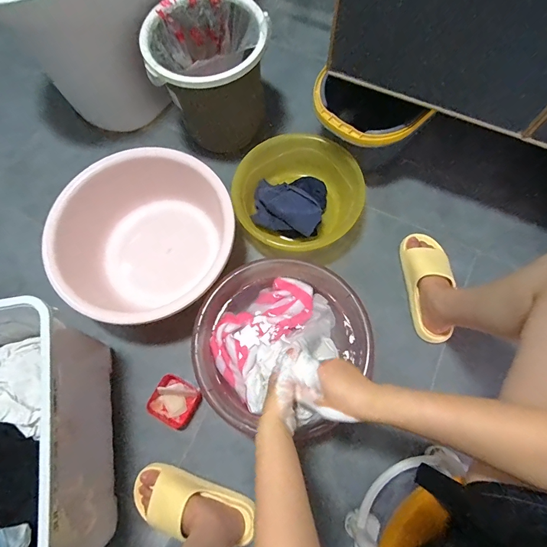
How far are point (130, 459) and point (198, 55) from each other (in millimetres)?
910

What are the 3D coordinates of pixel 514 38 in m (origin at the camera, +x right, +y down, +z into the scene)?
(0.379, -0.370, 0.546)

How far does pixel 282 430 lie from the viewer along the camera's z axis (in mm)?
433

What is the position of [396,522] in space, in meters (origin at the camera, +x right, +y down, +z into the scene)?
(0.177, 0.357, 0.499)

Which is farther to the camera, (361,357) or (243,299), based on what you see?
(243,299)

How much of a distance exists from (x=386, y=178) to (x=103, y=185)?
69.0cm

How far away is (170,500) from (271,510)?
38.7 cm

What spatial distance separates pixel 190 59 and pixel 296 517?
2.981 ft

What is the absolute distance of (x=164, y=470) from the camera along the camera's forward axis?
0.682 meters

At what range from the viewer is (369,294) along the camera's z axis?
84.2cm

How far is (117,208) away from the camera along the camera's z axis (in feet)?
2.543

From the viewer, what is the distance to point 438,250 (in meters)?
0.785

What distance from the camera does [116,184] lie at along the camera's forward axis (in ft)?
2.482

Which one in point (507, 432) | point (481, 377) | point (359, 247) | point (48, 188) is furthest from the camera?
point (48, 188)

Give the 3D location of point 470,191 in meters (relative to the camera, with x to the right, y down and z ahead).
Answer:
(0.469, -0.195, 0.828)

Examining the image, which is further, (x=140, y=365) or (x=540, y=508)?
(x=140, y=365)

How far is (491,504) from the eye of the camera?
0.402m

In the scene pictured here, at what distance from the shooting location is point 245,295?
0.731 m

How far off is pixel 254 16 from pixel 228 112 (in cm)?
21.0

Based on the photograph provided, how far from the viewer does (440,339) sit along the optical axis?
746 millimetres

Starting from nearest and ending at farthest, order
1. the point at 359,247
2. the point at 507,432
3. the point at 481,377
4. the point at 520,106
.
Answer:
the point at 507,432
the point at 520,106
the point at 481,377
the point at 359,247

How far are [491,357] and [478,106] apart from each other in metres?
0.495

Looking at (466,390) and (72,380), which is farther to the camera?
(466,390)
